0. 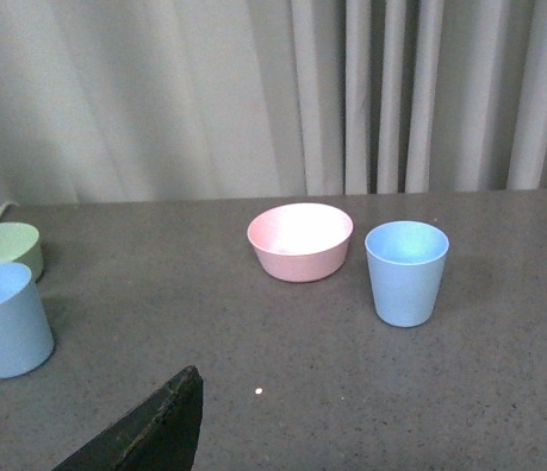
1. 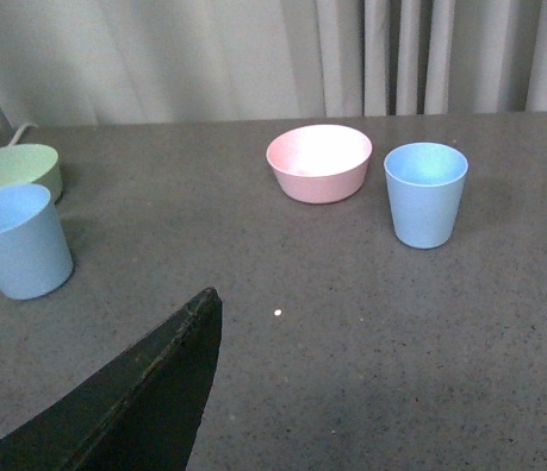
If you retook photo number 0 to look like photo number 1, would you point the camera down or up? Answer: down
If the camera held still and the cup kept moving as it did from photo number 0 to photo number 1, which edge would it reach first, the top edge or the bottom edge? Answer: the top edge
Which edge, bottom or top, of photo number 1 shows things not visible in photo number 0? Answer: bottom
